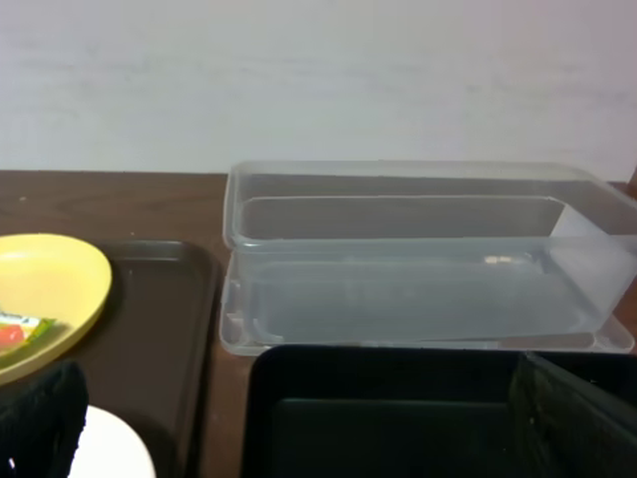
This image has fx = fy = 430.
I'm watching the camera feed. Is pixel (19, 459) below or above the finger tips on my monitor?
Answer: below
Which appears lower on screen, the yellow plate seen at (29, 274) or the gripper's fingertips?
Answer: the gripper's fingertips
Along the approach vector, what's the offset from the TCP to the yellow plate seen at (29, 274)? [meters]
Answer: 0.263 m
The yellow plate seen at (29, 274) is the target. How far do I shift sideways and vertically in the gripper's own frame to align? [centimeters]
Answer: 23.5 cm left / 11.9 cm down
